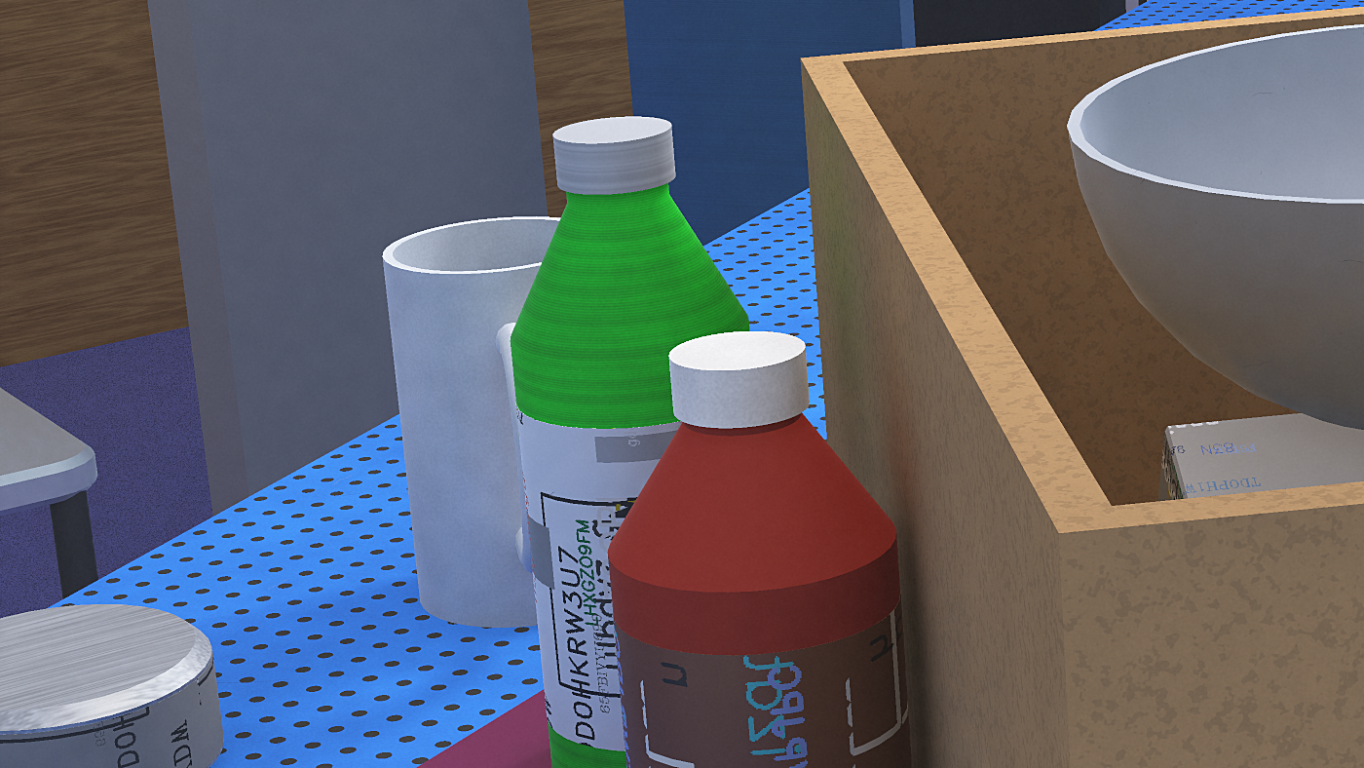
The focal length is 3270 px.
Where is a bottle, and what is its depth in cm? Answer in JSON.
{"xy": [756, 582], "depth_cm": 69.8}
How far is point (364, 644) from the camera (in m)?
0.971
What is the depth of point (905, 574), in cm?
74.9
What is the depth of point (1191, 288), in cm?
73.5
